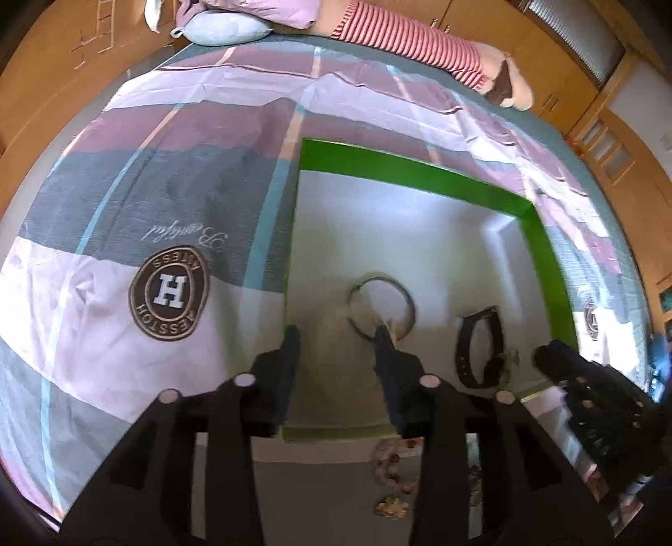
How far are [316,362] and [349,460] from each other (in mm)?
83

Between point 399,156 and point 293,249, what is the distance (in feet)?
0.394

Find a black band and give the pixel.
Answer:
(480, 352)

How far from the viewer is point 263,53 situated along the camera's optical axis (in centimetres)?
41.5

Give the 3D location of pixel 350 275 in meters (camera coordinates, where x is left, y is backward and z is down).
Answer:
(-0.012, -0.219, 0.007)

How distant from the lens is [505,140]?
473 mm

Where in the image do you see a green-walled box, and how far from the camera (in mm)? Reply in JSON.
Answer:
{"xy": [420, 174], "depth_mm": 216}

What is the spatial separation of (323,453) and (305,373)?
64 mm

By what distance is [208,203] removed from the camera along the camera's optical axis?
0.217 meters

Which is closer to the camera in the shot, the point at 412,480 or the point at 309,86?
the point at 412,480

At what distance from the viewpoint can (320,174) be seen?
0.712ft

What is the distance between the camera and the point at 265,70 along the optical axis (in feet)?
1.217

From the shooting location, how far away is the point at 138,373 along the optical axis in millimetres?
142

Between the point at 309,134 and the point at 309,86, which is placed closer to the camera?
the point at 309,134

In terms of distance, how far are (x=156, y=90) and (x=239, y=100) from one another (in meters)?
0.190

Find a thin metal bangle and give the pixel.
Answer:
(381, 309)

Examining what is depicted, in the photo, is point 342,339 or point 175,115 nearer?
point 342,339

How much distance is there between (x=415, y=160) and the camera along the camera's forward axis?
202mm

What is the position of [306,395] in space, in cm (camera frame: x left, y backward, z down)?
(2.1, -17.0, 9.2)

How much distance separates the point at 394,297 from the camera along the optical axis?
0.219 m
